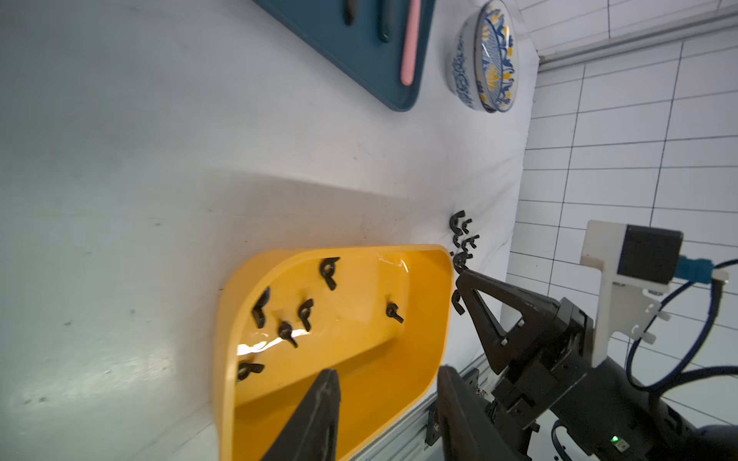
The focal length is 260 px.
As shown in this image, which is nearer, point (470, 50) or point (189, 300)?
point (189, 300)

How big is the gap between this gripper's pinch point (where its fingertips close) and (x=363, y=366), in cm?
22.5

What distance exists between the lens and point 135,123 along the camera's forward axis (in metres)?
0.143

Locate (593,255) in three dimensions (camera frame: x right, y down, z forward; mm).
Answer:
(158, 18, 189)

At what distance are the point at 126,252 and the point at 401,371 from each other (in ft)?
0.906

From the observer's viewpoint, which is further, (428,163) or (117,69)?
(428,163)

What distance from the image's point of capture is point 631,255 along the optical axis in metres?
0.173

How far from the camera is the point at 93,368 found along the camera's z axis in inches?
5.73

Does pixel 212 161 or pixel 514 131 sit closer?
pixel 212 161

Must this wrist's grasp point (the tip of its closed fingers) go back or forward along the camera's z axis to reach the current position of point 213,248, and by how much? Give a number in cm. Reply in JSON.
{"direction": "forward", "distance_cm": 8.5}

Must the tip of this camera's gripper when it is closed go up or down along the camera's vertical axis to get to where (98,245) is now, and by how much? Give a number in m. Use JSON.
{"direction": "up", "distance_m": 0.042}

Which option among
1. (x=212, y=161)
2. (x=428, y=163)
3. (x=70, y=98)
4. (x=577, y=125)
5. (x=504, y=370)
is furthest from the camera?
(x=577, y=125)

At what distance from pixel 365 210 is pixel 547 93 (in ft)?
2.181

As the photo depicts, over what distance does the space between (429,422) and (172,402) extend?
425mm

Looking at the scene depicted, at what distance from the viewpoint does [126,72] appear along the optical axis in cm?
13.8

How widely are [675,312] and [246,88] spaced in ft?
2.650

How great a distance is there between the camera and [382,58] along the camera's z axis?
26.2 cm

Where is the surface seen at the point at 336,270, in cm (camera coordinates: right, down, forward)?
(-4.0, 3.8, 25.9)

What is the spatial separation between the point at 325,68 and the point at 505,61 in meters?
0.278

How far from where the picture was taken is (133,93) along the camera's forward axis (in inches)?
5.54

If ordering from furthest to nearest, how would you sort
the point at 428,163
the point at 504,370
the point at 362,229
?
the point at 428,163, the point at 362,229, the point at 504,370

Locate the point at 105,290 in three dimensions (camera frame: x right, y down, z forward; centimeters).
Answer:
(-15.2, 3.2, 14.4)

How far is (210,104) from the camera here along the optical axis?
0.549 feet

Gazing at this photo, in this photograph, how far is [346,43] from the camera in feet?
0.749

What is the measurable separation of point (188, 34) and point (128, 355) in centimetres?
18.4

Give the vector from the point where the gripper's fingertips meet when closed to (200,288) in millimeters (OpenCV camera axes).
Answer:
(-122, -13, 83)

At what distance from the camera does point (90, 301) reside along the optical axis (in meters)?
0.140
